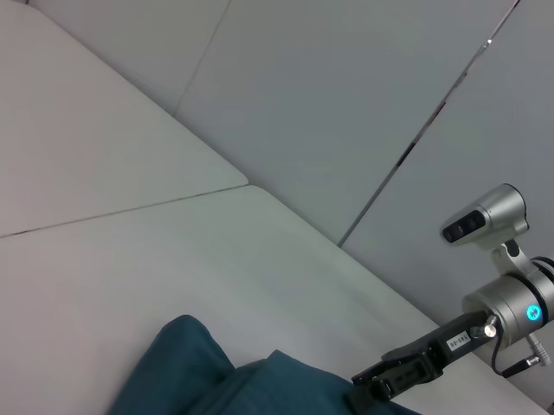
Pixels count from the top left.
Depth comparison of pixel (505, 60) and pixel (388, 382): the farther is pixel (505, 60).
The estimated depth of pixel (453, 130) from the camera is 0.745 meters.
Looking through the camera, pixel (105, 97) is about 0.857 meters away.
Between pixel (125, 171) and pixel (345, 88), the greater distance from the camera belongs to pixel (345, 88).
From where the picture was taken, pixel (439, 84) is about 0.742 meters away.
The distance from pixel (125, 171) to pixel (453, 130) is 0.451 meters.
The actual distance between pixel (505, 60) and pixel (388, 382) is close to 0.475 meters.
